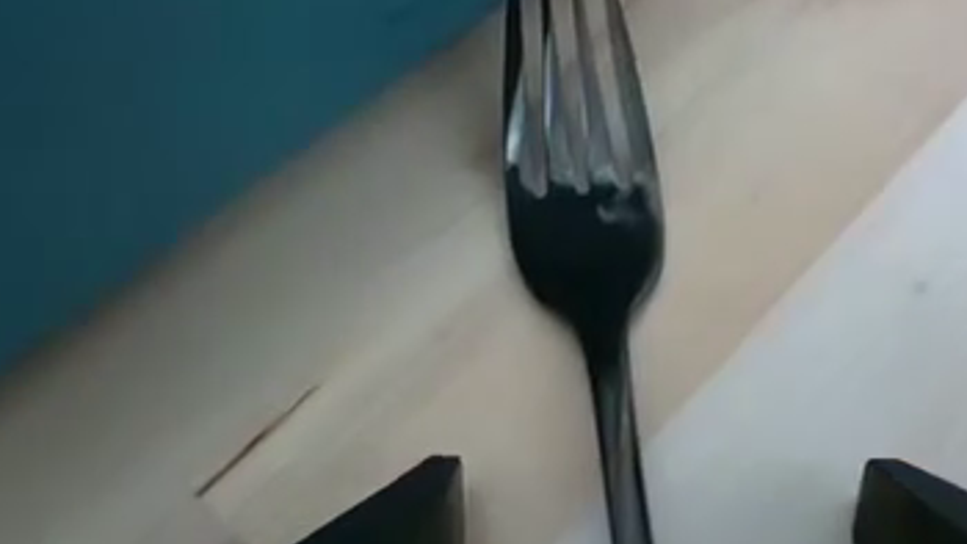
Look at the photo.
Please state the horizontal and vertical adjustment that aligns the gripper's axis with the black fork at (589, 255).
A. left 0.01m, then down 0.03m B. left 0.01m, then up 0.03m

B

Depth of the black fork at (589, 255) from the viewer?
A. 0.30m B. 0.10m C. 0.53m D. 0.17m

B

